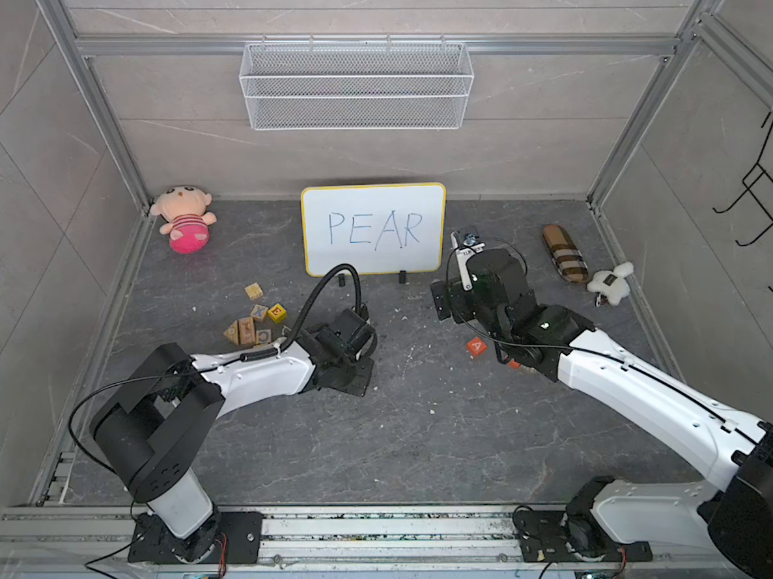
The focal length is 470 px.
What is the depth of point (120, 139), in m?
1.106
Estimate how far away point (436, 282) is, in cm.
74.8
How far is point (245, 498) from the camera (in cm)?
79.3
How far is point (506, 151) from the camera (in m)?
1.156
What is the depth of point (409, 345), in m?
0.972
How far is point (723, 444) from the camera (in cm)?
42.9
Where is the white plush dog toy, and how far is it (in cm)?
(611, 286), 102.6 cm
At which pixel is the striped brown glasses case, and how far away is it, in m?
(566, 258), 1.079 m
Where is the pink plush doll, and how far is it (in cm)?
(183, 210), 111.8 cm
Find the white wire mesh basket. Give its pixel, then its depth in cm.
(276, 95), 95.6 cm
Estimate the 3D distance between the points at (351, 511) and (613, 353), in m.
0.504
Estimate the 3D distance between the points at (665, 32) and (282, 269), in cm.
93.0
